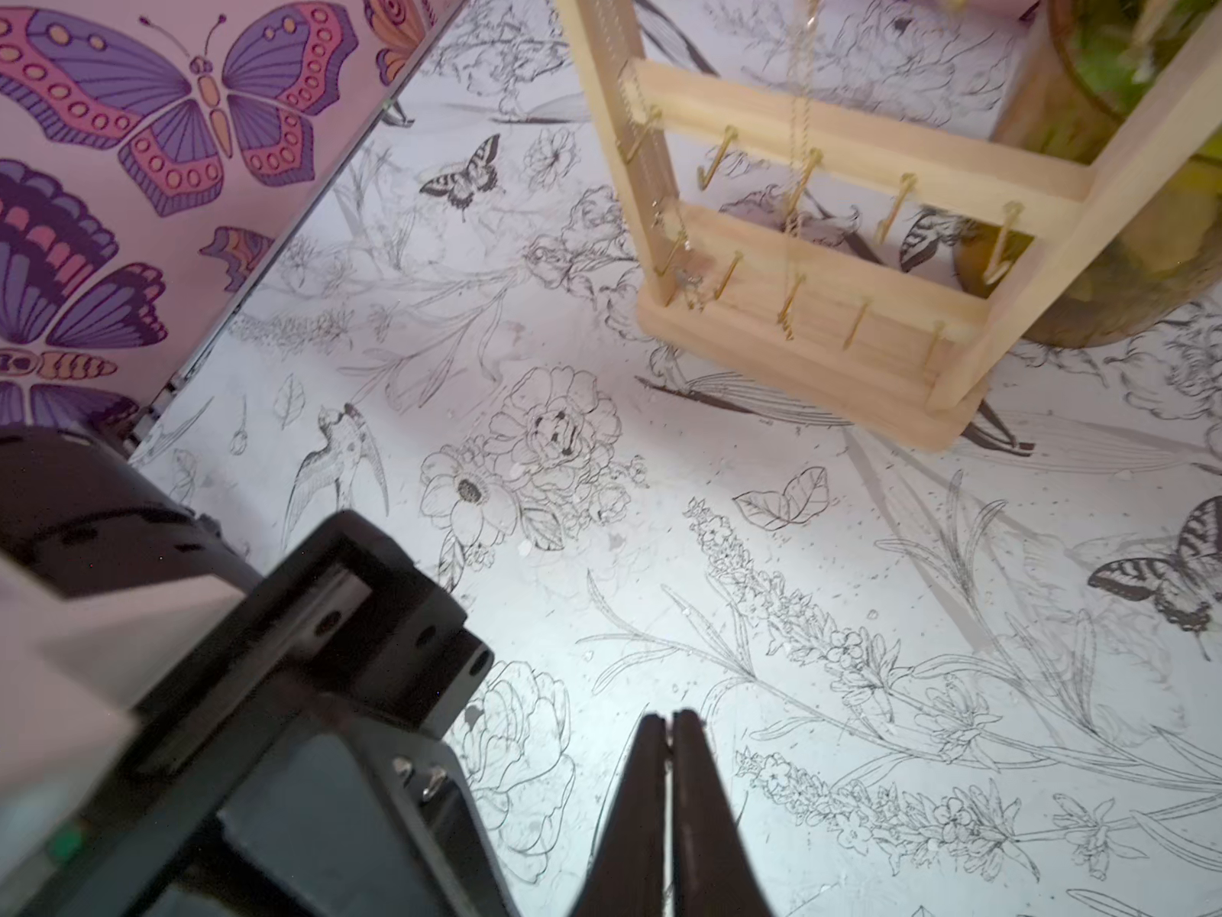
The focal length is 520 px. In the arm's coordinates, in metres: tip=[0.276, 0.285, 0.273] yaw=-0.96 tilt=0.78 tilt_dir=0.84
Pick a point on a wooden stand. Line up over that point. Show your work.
Wooden stand: pixel (858, 134)
Spot straight below the gripper: (755, 652)
Offset right in the picture ≈ 0.060 m
Offset up in the picture ≈ 0.194 m
Picture right, in the arm's axes = (cos(yaw), sin(yaw)) = (cos(-0.96), sin(-0.96)) = (0.574, -0.819)
Picture up, in the arm's axes = (-sin(yaw), cos(yaw)) = (0.819, 0.574)
Move = offset right · picture right + offset up · picture up = 0.060 · (0.574, -0.819) + 0.194 · (0.819, 0.574) = (0.193, 0.062) m
Target = tip + move = (0.276, 0.285) + (0.193, 0.062) = (0.469, 0.347) m
Distance to move = √(0.193² + 0.062²) = 0.203 m
Lined up before moving (within 0.02 m)? 0.203 ≥ 0.02, so no
